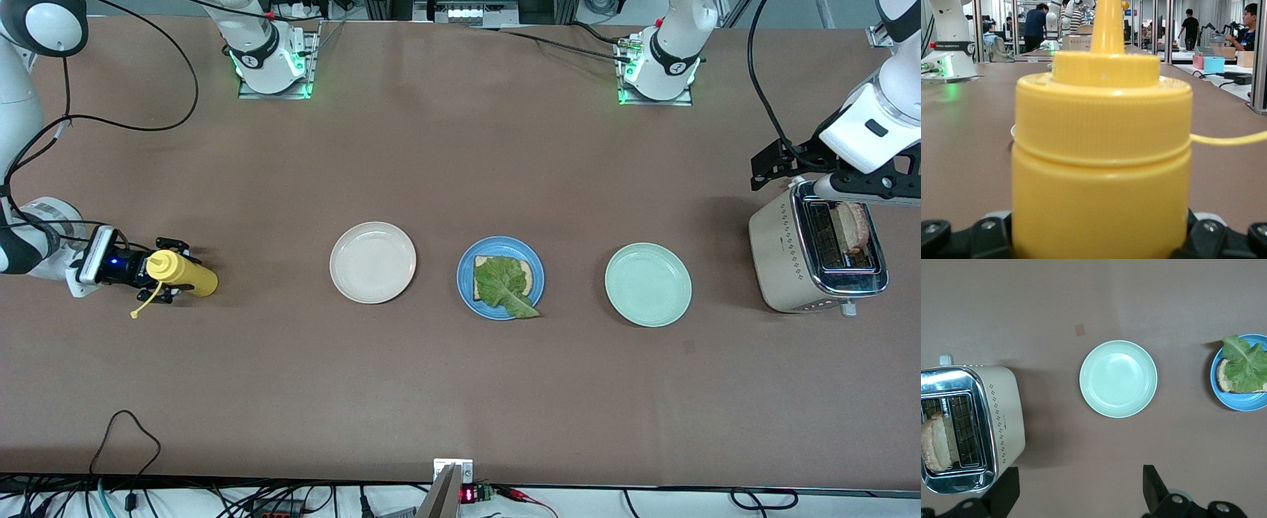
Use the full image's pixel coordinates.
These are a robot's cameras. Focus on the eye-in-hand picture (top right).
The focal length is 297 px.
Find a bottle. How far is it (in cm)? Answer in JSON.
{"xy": [1102, 155], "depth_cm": 8.3}
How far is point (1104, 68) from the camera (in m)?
0.088
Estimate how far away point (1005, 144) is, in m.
0.490
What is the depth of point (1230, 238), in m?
0.103
